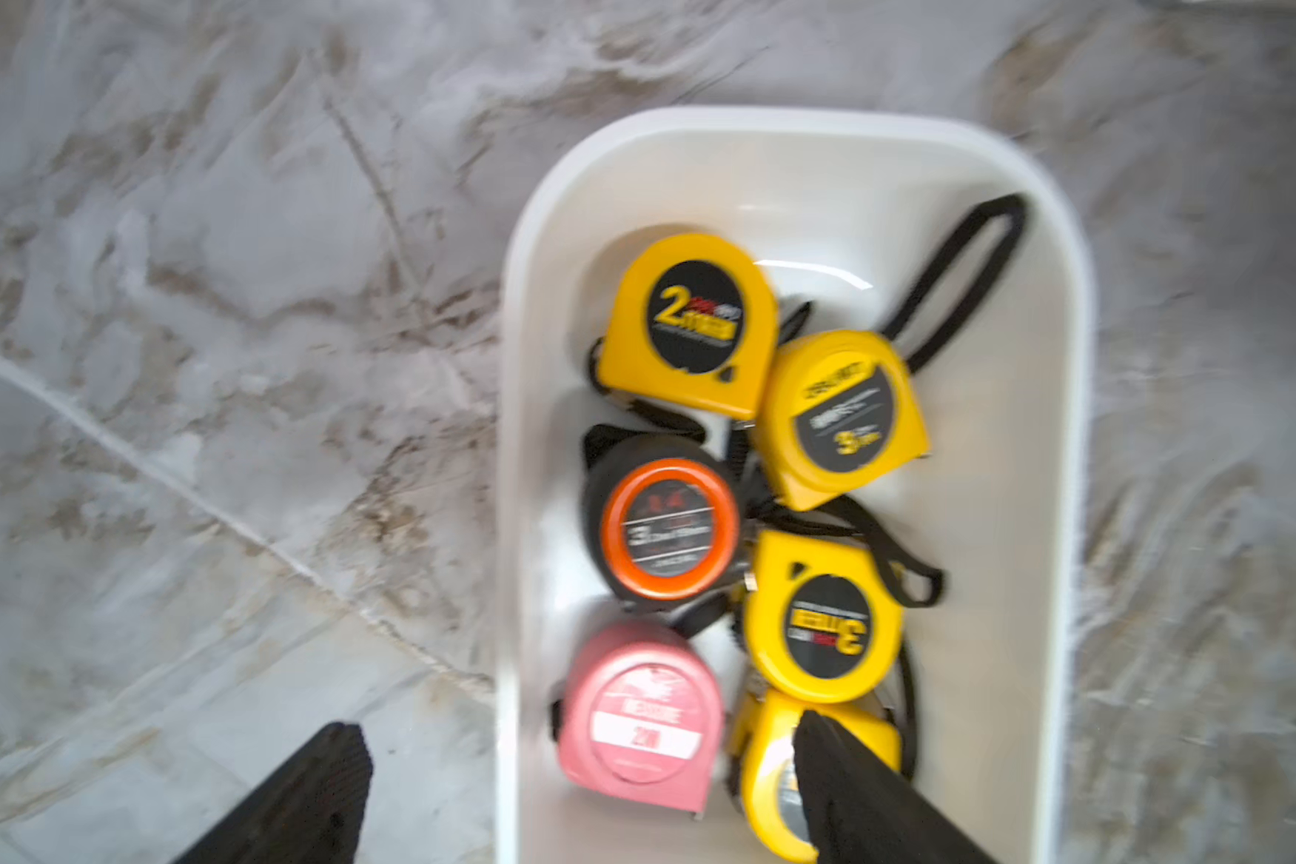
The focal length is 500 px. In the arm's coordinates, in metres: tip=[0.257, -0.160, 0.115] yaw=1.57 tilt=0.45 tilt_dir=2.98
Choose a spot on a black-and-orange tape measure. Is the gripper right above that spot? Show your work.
Black-and-orange tape measure: pixel (669, 527)
Where the gripper would land: (562, 589)
Gap right in the image ≈ 0.033 m
Gap up in the image ≈ 0.028 m
Image right, in the arm's axes = (cos(yaw), sin(yaw)) = (cos(1.57), sin(1.57)) = (0.001, 1.000)
Image up, in the arm's axes = (-sin(yaw), cos(yaw)) = (-1.000, 0.001)
Move = gap right × image right + gap up × image up = 0.033 × (0.001, 1.000) + 0.028 × (-1.000, 0.001) = (-0.028, 0.033) m
Target = tip + move = (0.257, -0.160) + (-0.028, 0.033) = (0.229, -0.127) m
Length of the move = √((-0.028)² + 0.033²) = 0.043 m
Lined up (within 0.02 m)? 0.043 ≥ 0.02, so no
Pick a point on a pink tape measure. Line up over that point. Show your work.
Pink tape measure: pixel (636, 716)
Where the gripper would land: (562, 589)
Gap right in the image ≈ 0.025 m
Gap up in the image ≈ -0.038 m
Image right, in the arm's axes = (cos(yaw), sin(yaw)) = (cos(1.57), sin(1.57)) = (0.001, 1.000)
Image up, in the arm's axes = (-sin(yaw), cos(yaw)) = (-1.000, 0.001)
Move = gap right × image right + gap up × image up = 0.025 × (0.001, 1.000) + (-0.038) × (-1.000, 0.001) = (0.038, 0.025) m
Target = tip + move = (0.257, -0.160) + (0.038, 0.025) = (0.295, -0.135) m
Length of the move = √(0.038² + 0.025²) = 0.045 m
Already lined up (within 0.02 m)? 0.045 ≥ 0.02, so no
